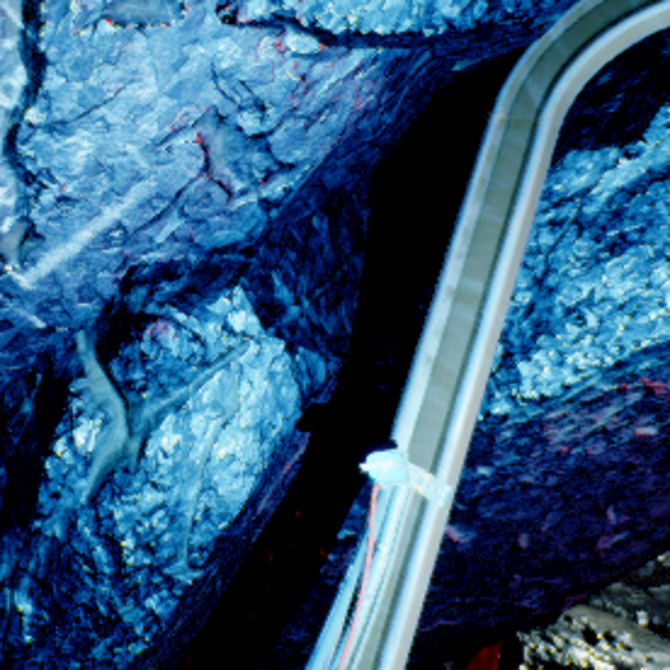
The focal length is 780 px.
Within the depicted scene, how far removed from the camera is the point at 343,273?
3.10 m

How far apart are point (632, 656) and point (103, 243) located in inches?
517

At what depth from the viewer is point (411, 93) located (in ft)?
9.12

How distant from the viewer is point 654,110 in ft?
8.66

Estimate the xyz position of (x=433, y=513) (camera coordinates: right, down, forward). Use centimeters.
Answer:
(27, 50, 253)

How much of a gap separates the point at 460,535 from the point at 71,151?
7.47 ft

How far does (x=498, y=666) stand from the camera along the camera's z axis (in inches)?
319

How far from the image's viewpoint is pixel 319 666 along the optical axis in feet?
8.44

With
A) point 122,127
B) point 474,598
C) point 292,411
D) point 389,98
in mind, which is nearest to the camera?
point 122,127

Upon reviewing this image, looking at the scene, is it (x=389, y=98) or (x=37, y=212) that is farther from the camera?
(x=389, y=98)

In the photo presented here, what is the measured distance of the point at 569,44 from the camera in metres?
2.67

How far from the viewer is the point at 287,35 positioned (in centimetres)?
227

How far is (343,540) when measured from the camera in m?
3.52

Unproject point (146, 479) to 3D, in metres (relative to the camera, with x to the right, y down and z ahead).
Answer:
(-0.65, 0.47, 2.68)

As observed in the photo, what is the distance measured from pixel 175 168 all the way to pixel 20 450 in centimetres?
109

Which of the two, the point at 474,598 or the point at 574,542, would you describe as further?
the point at 474,598

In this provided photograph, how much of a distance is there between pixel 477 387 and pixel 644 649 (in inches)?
547

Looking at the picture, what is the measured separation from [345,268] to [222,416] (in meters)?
0.78

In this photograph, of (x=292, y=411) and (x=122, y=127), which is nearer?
(x=122, y=127)

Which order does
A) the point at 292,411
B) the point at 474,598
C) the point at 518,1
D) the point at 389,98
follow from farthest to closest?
the point at 474,598 → the point at 292,411 → the point at 389,98 → the point at 518,1

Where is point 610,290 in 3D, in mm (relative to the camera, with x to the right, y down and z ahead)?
(871, -176, 2733)

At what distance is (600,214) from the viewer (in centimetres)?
274

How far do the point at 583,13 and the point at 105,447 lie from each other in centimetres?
221
